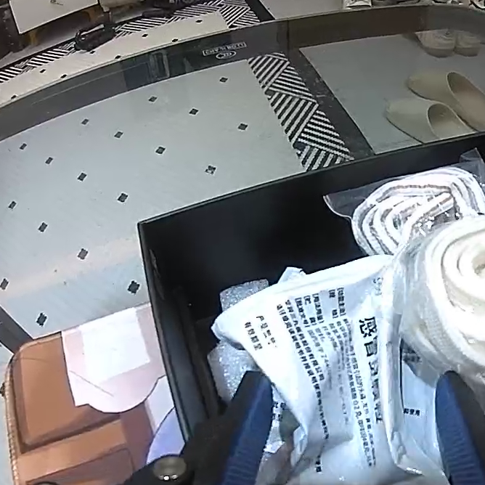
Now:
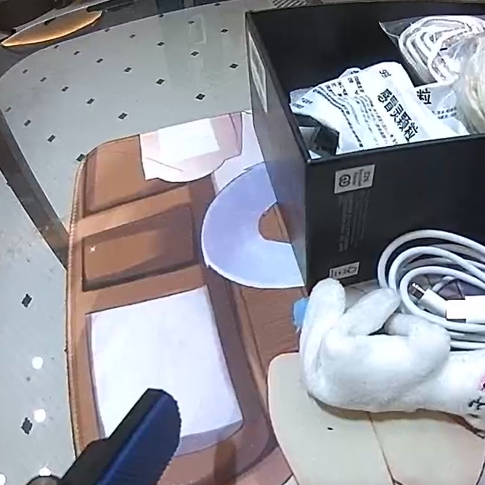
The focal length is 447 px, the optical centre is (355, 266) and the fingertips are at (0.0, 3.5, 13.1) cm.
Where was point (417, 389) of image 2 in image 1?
out of view
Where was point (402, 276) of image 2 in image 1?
out of view
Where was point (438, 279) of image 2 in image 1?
out of view
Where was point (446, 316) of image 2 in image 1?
out of view
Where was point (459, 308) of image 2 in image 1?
out of view
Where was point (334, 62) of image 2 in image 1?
[272, 251]
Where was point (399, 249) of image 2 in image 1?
out of view
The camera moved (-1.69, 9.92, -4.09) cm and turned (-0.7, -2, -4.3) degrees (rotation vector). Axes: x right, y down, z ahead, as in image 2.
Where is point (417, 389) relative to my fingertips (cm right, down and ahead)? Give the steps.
Same point in image 1: out of view, so can't triangulate
Estimated depth: about 14.3 cm
Right of the camera: about 2.1 cm
Down from the camera: about 4.1 cm
From the fingertips = (right, down, depth) - fingertips = (2.1, 4.1, 14.3) - (0.0, 3.5, 13.1) = (2.1, 0.6, 1.2) cm
Between the fingers? maybe
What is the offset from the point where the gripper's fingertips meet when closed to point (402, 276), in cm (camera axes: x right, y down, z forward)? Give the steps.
Same point in image 1: out of view, so can't triangulate
Estimated depth: about 17.1 cm
Right of the camera = (x - centre x) * depth / focal length = (402 - 355) * 17.1 / 447 = 1.8 cm
Down from the camera = (y - centre y) * depth / focal length = (276 - 266) * 17.1 / 447 = 0.4 cm
From the fingertips = (right, down, depth) - fingertips = (1.8, 0.4, 17.1) - (0.0, 3.5, 13.1) = (1.8, -3.1, 4.0) cm
Between the fingers? no
